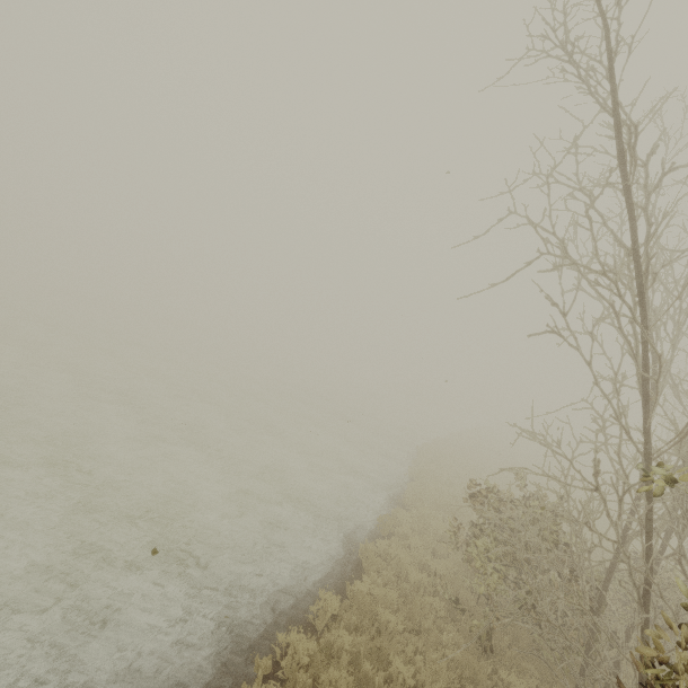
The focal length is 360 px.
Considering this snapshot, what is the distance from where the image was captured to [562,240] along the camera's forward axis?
495cm

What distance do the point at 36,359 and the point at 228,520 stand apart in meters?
18.5

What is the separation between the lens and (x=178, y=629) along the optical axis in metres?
6.54

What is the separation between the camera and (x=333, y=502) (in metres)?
13.7

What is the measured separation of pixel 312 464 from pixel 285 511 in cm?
538

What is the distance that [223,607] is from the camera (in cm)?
729

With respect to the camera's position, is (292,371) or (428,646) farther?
(292,371)

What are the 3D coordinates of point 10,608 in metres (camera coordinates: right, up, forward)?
(-5.83, -4.65, 6.24)

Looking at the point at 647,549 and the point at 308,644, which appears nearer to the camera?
the point at 647,549

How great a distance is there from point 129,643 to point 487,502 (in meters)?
7.43

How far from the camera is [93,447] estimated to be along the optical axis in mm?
13016

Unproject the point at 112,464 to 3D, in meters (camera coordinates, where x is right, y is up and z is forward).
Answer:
(-7.91, -4.14, 12.23)

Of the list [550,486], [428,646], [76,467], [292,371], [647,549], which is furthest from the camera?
[292,371]

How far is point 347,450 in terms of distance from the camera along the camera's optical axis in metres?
21.2

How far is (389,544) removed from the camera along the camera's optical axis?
11053mm

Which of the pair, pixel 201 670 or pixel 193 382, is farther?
pixel 193 382

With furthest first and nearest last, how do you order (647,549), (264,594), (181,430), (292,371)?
(292,371), (181,430), (264,594), (647,549)

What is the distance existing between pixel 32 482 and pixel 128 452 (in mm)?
3454

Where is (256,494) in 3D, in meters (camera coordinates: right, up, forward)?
(-3.16, -5.48, 12.97)

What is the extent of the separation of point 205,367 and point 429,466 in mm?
23393

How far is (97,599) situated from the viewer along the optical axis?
682 cm
